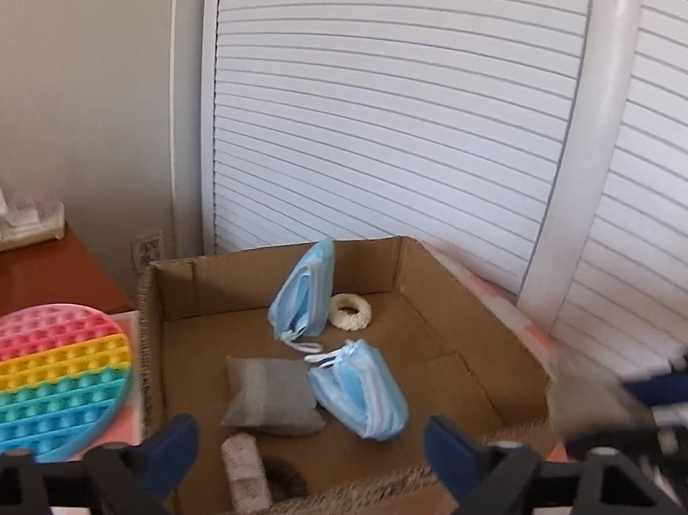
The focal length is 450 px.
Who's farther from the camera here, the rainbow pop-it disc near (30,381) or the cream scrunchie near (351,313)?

The cream scrunchie.

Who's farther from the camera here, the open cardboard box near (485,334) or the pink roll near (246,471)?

The open cardboard box.

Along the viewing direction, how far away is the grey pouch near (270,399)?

Roughly 0.292 metres.

